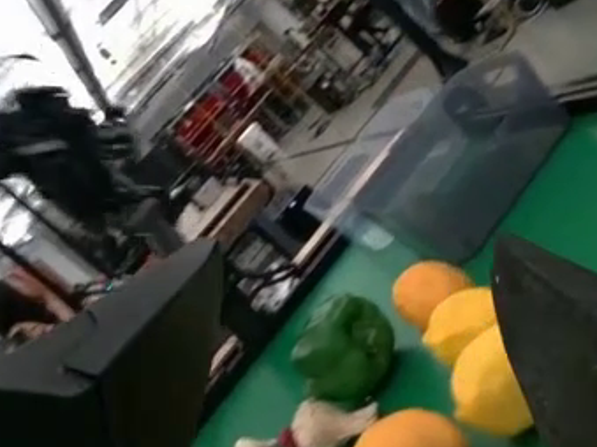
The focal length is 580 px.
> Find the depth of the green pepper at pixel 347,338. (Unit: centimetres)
46.7 centimetres
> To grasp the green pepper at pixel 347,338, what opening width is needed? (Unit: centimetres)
7.6 centimetres
